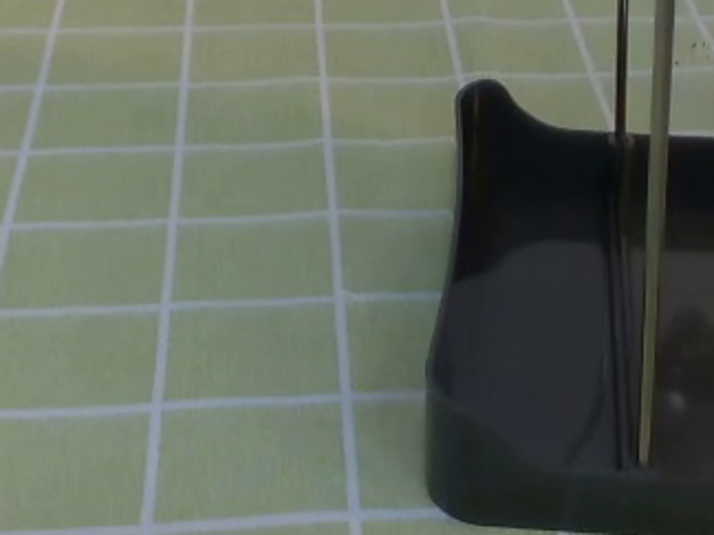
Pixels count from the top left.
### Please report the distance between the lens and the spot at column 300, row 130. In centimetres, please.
45.5 cm.

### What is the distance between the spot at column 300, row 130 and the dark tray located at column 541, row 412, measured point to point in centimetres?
15.1 cm.

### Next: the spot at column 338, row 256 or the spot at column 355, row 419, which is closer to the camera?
The spot at column 355, row 419.

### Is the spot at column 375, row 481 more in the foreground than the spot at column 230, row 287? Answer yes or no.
Yes.

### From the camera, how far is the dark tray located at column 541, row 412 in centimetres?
34.9 cm.

